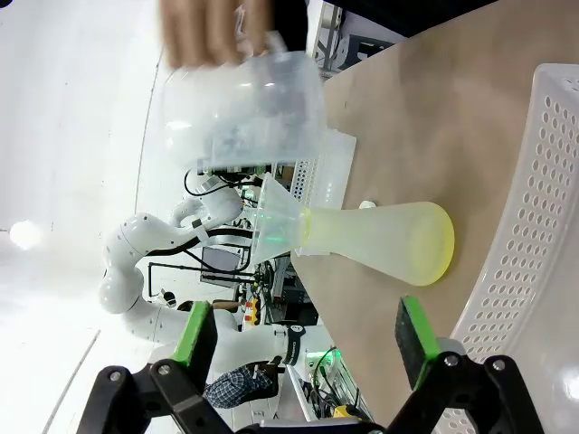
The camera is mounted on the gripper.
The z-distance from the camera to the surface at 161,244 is 32.8 inches.
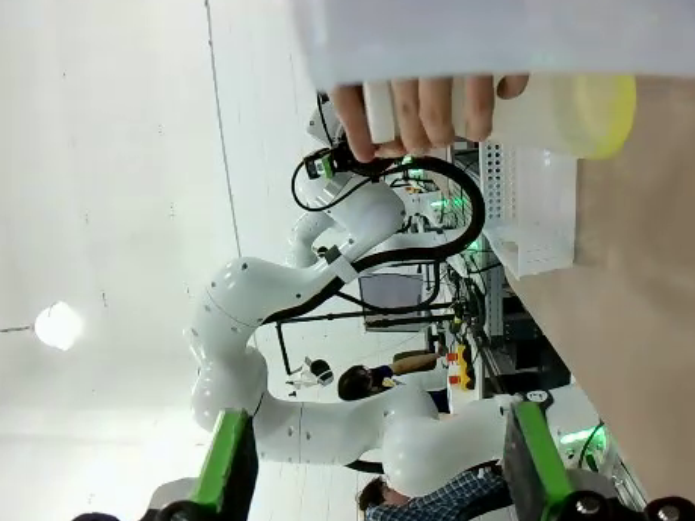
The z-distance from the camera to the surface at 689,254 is 14.5 inches.
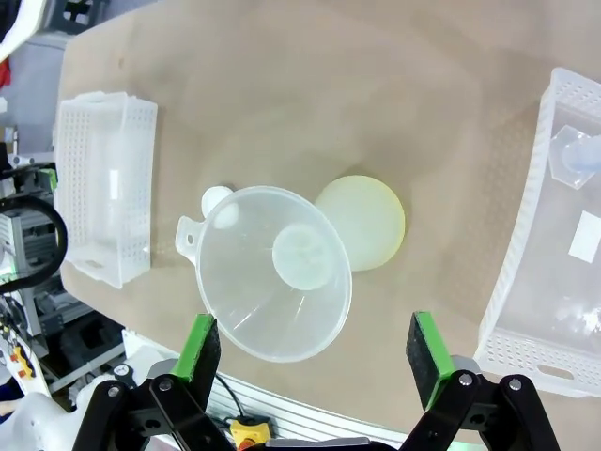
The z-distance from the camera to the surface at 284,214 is 8.0 inches.
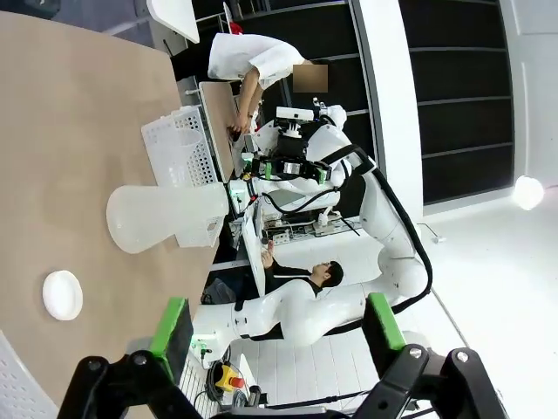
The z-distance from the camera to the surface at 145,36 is 94.3 inches.
